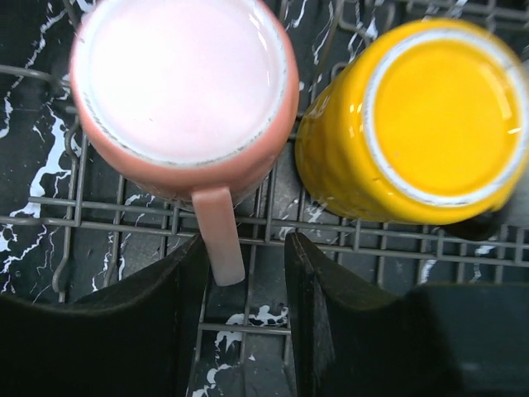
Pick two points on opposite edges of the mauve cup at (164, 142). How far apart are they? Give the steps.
Physical span ≈ 6.7 cm
Opposite edges: (91, 142), (285, 142)
Span in the image = 285 − 91 = 194 px
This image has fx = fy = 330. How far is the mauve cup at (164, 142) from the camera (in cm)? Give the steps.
Distance = focal length × physical span ÷ span in the image = 330 × 6.7 ÷ 194 = 11.4 cm
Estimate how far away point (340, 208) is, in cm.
18.0
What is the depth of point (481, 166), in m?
0.125
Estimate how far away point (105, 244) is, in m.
0.204
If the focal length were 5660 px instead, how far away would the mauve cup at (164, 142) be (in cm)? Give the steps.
Distance = focal length × physical span ÷ span in the image = 5660 × 6.7 ÷ 194 = 195.5 cm
